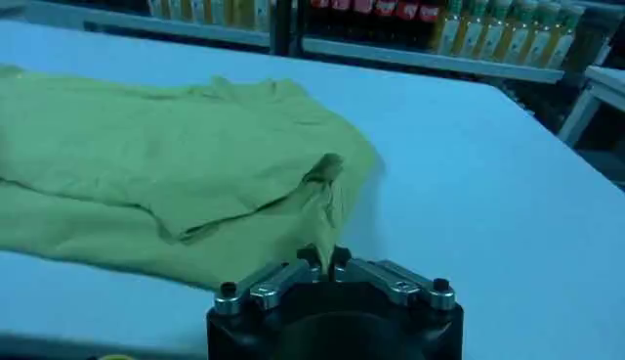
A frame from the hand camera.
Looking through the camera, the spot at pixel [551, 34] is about 1065 mm away.
